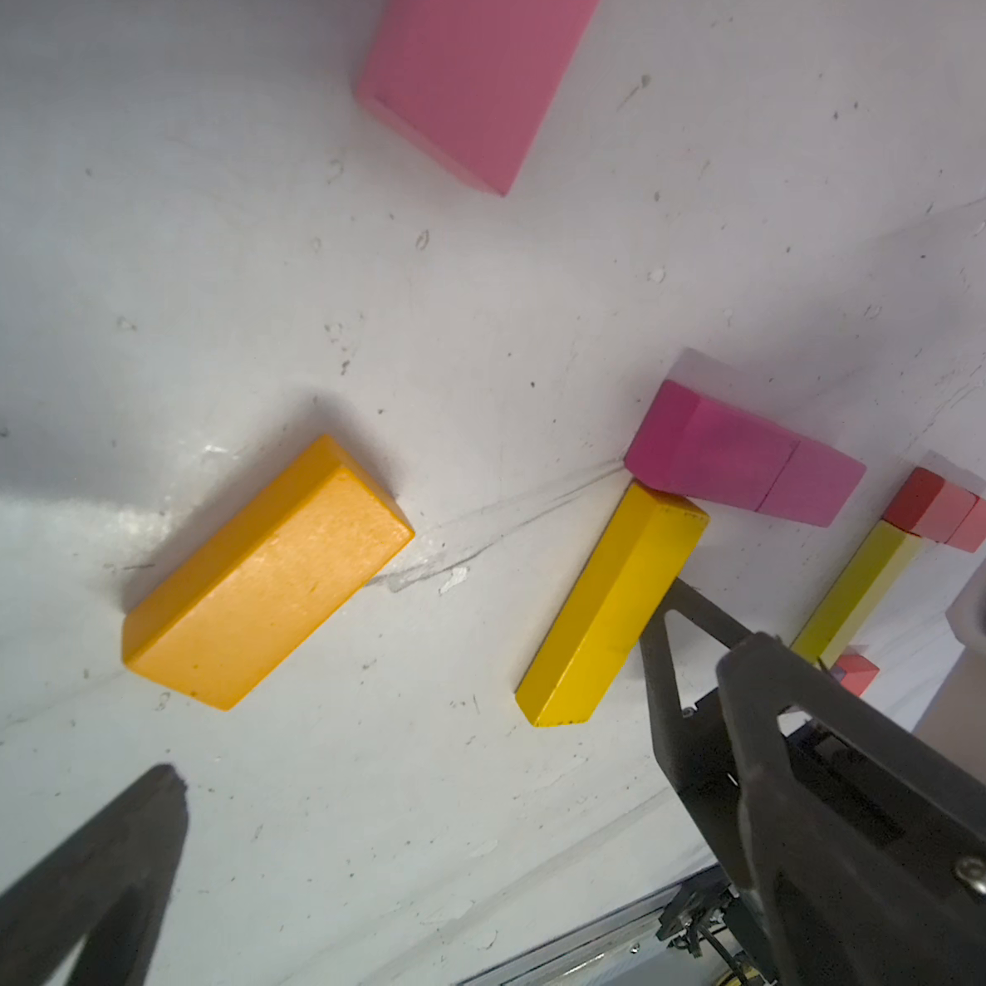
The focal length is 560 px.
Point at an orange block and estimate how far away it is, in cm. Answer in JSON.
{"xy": [268, 571], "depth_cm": 12.1}
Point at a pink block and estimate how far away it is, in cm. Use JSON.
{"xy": [476, 75], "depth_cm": 9.3}
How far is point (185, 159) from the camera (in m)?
0.091
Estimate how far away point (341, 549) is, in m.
0.126
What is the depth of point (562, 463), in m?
0.164
